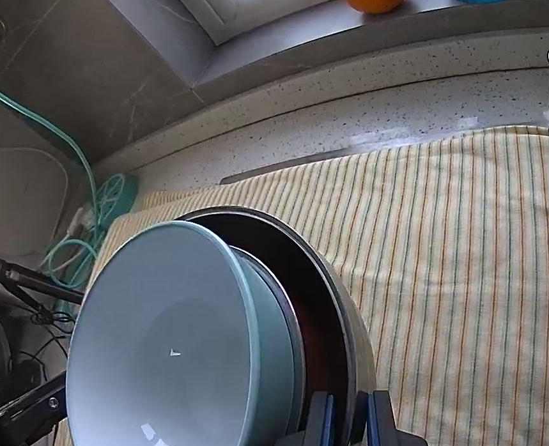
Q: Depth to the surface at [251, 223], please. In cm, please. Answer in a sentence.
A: Along the camera's viewing axis, the surface at [251, 223] is 15.7 cm out.
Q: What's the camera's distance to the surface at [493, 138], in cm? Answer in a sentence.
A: Measured from the camera, the surface at [493, 138] is 28.4 cm away.
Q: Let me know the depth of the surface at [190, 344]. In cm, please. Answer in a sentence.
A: The surface at [190, 344] has a depth from the camera of 15.7 cm.
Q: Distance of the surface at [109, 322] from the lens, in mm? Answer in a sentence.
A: Seen from the camera, the surface at [109, 322] lies at a depth of 164 mm.
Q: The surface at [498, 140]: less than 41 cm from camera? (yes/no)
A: yes
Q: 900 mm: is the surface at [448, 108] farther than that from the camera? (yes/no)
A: no
